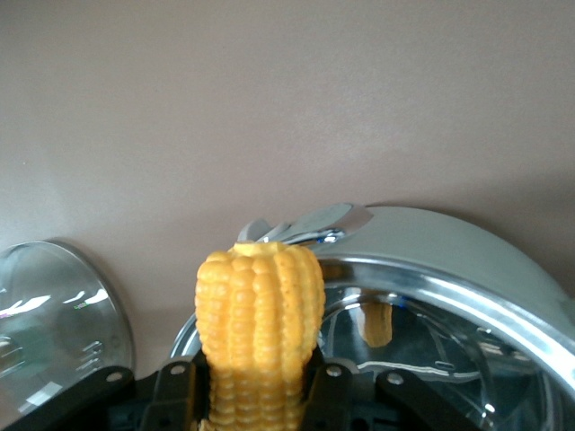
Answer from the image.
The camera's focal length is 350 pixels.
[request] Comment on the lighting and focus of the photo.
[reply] The photo is dim and a little soft, with bright highlights on the glass and metal.
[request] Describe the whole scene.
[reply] A dark gripper holds a piece of yellow corn near the bottom center of the view. Behind it is a pale, rounded piece of cookware with a shiny metal rim and a clear glass surface, and another round transparent object sits at the left. A plain beige-grey surface fills the background.
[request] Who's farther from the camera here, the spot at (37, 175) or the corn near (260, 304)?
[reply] The spot at (37, 175)
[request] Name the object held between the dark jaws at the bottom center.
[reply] It is a piece of yellow corn on the cob.
